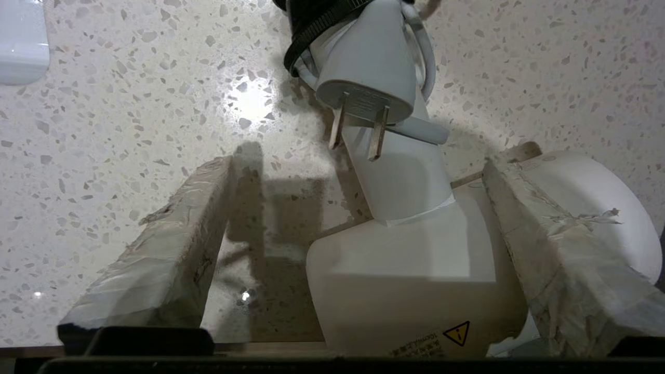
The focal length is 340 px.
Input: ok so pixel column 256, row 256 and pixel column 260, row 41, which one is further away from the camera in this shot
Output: pixel column 256, row 256
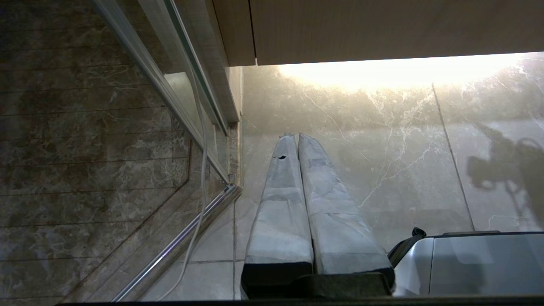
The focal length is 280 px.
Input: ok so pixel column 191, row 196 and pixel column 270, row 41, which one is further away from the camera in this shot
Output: pixel column 191, row 196
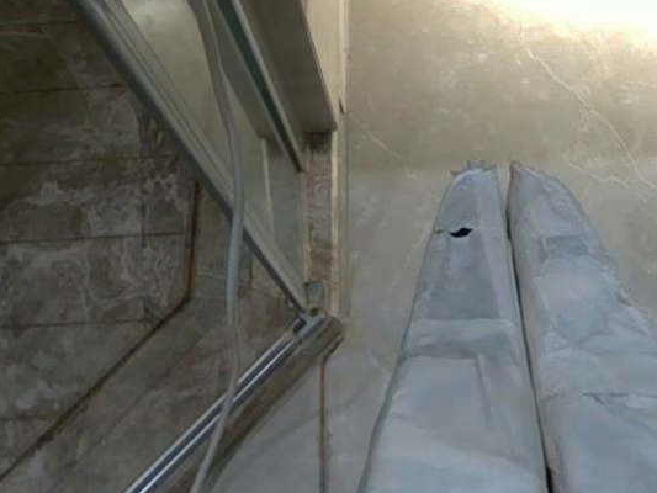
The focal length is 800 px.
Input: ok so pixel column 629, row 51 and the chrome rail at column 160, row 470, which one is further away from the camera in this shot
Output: pixel column 629, row 51
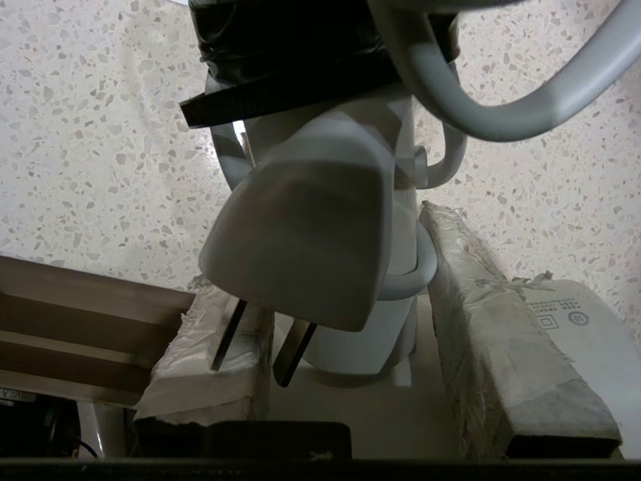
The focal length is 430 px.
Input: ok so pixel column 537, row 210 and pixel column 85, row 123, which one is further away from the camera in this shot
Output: pixel column 537, row 210
